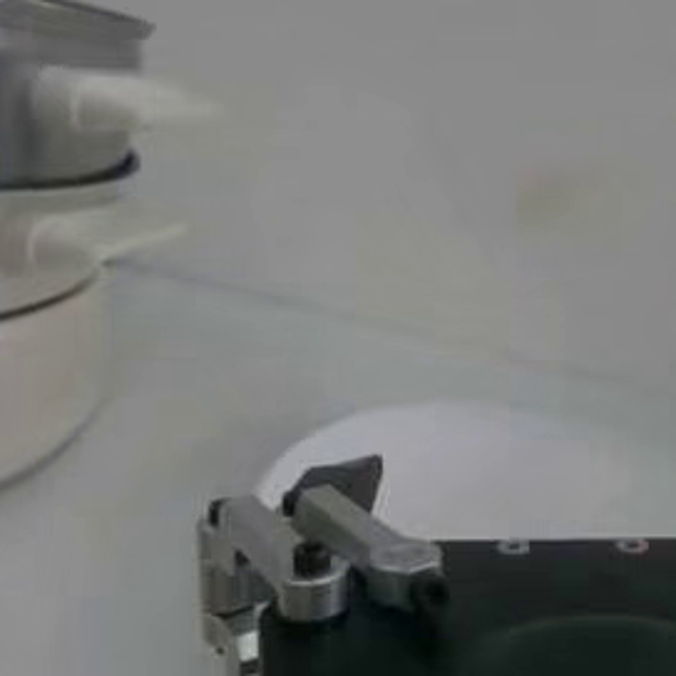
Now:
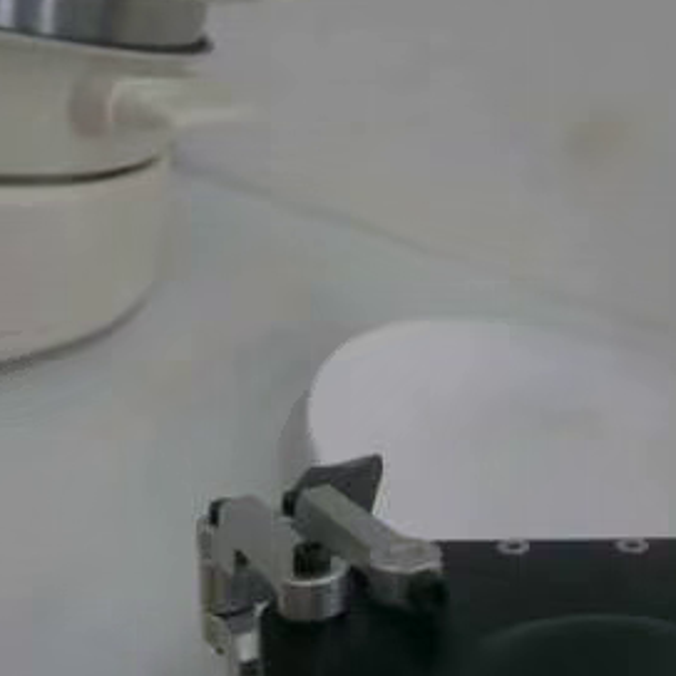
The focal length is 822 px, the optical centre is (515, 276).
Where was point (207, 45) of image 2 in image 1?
[132, 165]
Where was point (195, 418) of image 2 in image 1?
[142, 543]
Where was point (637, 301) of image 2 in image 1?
[593, 361]
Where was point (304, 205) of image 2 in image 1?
[255, 294]
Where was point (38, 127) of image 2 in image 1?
out of view
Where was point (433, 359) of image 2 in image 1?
[385, 450]
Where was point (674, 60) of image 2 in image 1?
[606, 125]
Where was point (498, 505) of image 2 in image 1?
hidden
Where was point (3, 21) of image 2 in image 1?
out of view
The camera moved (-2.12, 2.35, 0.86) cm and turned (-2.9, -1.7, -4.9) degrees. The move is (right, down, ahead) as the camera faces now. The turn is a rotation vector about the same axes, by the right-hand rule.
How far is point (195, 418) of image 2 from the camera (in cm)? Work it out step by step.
In image 1: (142, 543)
Lens distortion: small
Without the rotation = (142, 543) rotated by (2.9, 1.7, 4.9) degrees = (157, 464)
Shift in y = 464 - 418 = 46 px
Pixels from centre = 464 - 276 = 188 px
Depth = (focal length · move down - pixels from centre · move ahead) / shift = (822 · 2.35 - 188 · 0.86) / 46 = (1931.7 - 161.68) / 46 = 1770.02 / 46 = 38.5 cm
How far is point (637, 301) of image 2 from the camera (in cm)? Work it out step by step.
In image 1: (593, 361)
Lens distortion: small
Without the rotation = (593, 361) rotated by (2.9, 1.7, 4.9) degrees = (612, 327)
Shift in y = 327 - 301 = 26 px
Pixels from centre = 327 - 276 = 51 px
Depth = (focal length · move down - pixels from centre · move ahead) / shift = (822 · 2.35 - 51 · 0.86) / 26 = (1931.7 - 43.86) / 26 = 1887.84 / 26 = 72.6 cm
